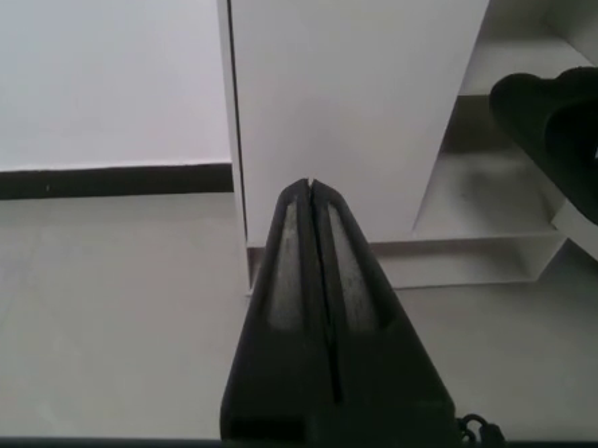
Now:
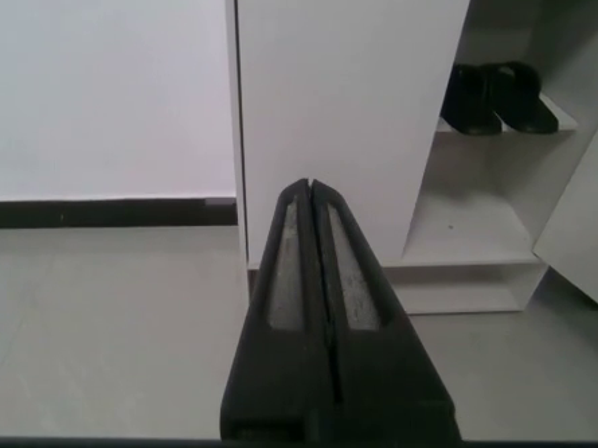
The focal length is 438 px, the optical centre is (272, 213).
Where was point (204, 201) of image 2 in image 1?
[199, 167]
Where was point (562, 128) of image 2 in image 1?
hidden
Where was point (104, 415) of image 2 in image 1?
[101, 400]
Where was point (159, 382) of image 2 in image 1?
[157, 365]
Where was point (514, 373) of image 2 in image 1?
[524, 348]
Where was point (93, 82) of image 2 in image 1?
[68, 40]
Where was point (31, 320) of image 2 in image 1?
[21, 301]
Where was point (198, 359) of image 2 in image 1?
[197, 340]
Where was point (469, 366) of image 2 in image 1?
[479, 342]
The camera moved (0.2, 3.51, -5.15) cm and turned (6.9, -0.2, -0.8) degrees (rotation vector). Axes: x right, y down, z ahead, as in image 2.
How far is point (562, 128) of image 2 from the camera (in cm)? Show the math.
In image 1: hidden, so can't triangulate
Estimated depth ≈ 56.4 cm
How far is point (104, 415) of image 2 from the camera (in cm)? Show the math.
In image 1: (101, 400)
Lens distortion: small
With the camera's turn undone = (101, 400) rotated by (-6.9, 0.2, 0.8) degrees = (89, 463)
Parallax in y = 463 - 415 = 48 px
Pixels from centre = 463 - 213 = 250 px
Depth = (focal length * move down - pixels from centre * move ahead) / parallax = (438 * 3.51 - 250 * (-5.15)) / 48 = (1537.38 - (-1287.5)) / 48 = 2824.88 / 48 = 58.9 cm
